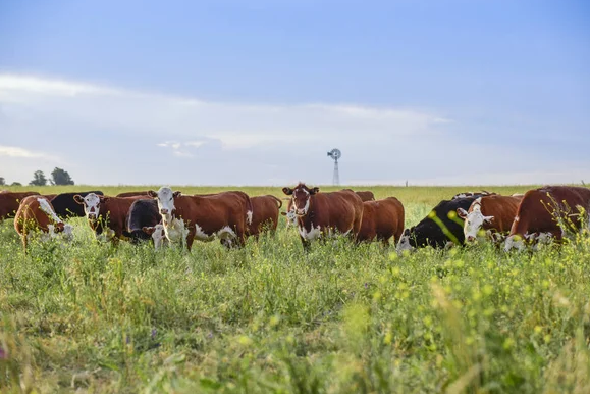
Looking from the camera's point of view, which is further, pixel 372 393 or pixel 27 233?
pixel 27 233

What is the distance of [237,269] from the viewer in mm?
9743

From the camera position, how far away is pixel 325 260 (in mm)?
10099

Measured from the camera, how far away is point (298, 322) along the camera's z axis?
6351 mm

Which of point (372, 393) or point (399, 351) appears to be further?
point (399, 351)

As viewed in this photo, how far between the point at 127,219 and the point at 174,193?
2.31 metres

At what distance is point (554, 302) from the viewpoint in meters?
5.53

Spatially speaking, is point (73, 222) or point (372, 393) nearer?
point (372, 393)

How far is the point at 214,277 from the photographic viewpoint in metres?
9.39

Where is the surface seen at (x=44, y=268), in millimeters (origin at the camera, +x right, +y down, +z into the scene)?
(-3500, 1003, 8190)

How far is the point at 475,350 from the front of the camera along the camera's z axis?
3.31 metres

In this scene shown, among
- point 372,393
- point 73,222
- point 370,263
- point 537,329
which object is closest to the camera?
point 372,393

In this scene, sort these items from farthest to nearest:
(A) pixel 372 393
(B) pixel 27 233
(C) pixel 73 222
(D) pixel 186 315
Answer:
(C) pixel 73 222
(B) pixel 27 233
(D) pixel 186 315
(A) pixel 372 393

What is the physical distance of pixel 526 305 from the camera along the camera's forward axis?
5592 millimetres

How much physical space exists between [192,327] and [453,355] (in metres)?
3.02

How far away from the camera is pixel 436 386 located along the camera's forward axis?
13.3 ft

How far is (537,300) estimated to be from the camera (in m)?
5.67

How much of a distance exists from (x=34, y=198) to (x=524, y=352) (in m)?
13.0

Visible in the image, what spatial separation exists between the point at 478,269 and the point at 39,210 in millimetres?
11299

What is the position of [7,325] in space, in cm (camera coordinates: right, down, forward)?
(-300, 134, 612)

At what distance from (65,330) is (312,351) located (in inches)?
105

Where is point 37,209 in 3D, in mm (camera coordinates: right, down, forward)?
(-6298, 312, 14334)

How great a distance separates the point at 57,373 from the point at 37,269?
13.0ft
